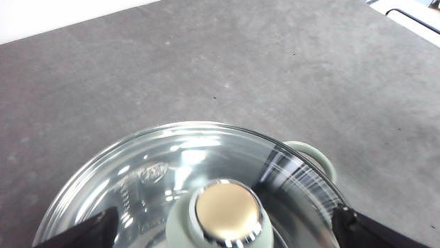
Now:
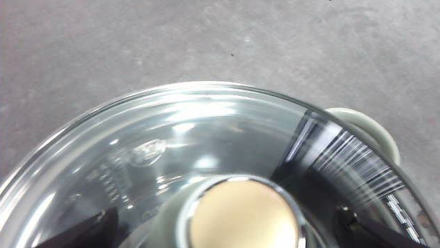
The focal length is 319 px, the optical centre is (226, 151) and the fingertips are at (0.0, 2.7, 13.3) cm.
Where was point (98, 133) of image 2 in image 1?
[119, 159]
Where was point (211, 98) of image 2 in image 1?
[202, 133]
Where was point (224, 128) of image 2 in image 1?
[212, 155]
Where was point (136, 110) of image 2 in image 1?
[147, 141]
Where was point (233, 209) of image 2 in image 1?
[222, 198]
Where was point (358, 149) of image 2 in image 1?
[306, 171]
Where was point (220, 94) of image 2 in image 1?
[208, 130]
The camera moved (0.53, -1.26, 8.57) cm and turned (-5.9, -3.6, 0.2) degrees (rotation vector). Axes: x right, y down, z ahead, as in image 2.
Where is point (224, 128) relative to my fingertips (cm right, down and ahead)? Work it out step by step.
In image 1: (212, 155)
Lens distortion: small
Without the rotation = (212, 155) rotated by (5.9, 3.6, -0.2) degrees = (232, 122)
Parallax in x = 232 - 224 = 8 px, too small to triangulate
Estimated depth ≈ 23.0 cm
Right of the camera = (x - centre x) * depth / focal length = (224 - 226) * 23.0 / 319 = -0.1 cm
Down from the camera = (y - centre y) * depth / focal length = (128 - 151) * 23.0 / 319 = -1.7 cm
From the fingertips = (right, down, depth) - fingertips = (-0.1, -1.7, 23.0) - (0.0, 2.7, 13.3) = (-0.1, -4.4, 9.7) cm
Would the fingertips close on that exact spot? no
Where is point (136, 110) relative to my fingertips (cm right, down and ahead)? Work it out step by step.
In image 1: (147, 141)
Lens distortion: small
Without the rotation = (147, 141) rotated by (5.9, 3.6, -0.2) degrees = (167, 108)
Parallax in x = 167 - 136 = 31 px
Pixels from centre = 167 - 226 = -59 px
Depth = (focal length * move right - pixels from centre * move ahead) / parallax = (319 * 0.53 - (-59) * 8.57) / 31 = (169.07 - (-505.63)) / 31 = 674.7 / 31 = 21.8 cm
Right of the camera = (x - centre x) * depth / focal length = (136 - 226) * 21.8 / 319 = -6.2 cm
Down from the camera = (y - centre y) * depth / focal length = (110 - 151) * 21.8 / 319 = -2.8 cm
From the fingertips = (right, down, depth) - fingertips = (-6.2, -2.8, 21.8) - (0.0, 2.7, 13.3) = (-6.2, -5.5, 8.5) cm
Would the fingertips close on that exact spot? no
